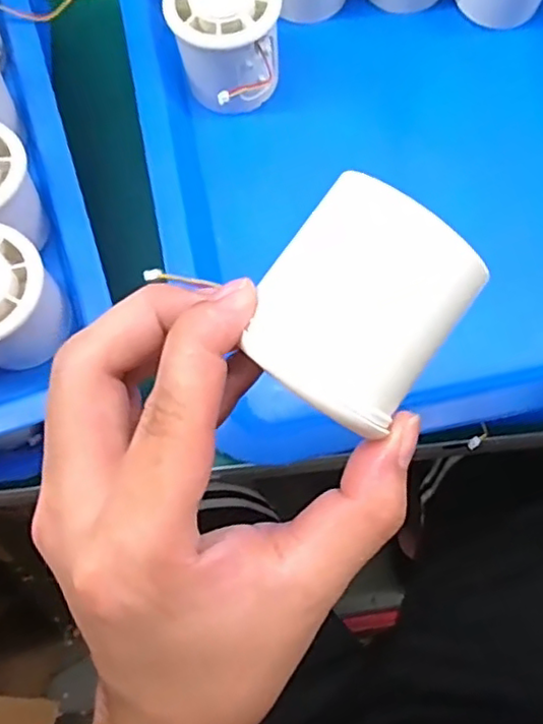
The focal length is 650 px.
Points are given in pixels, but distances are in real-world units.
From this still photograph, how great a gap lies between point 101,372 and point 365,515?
0.266 ft

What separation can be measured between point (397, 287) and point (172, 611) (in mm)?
99

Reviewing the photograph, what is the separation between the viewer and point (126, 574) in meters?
0.155

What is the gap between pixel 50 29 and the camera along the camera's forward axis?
1.445 feet

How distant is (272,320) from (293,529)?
0.198ft

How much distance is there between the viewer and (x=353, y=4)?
387 mm

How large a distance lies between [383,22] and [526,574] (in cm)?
41.9

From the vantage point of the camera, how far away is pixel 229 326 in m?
0.165

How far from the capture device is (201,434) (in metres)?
0.162

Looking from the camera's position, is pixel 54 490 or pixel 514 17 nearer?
pixel 54 490

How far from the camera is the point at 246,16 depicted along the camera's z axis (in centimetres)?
31.7

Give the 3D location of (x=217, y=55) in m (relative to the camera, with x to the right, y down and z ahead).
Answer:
(-0.027, -0.152, 0.324)

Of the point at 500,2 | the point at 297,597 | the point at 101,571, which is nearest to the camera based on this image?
the point at 101,571

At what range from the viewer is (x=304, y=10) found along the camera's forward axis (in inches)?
14.62

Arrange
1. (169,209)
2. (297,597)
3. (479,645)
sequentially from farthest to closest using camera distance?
(479,645), (169,209), (297,597)

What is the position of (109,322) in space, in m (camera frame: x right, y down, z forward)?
(-0.044, -0.010, 0.177)

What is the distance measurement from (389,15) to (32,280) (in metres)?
0.259

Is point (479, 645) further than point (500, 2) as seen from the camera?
Yes

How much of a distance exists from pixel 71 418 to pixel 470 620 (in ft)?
1.420

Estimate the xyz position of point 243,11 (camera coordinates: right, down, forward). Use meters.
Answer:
(-0.013, -0.171, 0.318)

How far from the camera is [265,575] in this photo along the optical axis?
0.175 meters

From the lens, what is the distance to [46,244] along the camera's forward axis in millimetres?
337

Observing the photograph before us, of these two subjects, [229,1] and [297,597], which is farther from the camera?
[229,1]
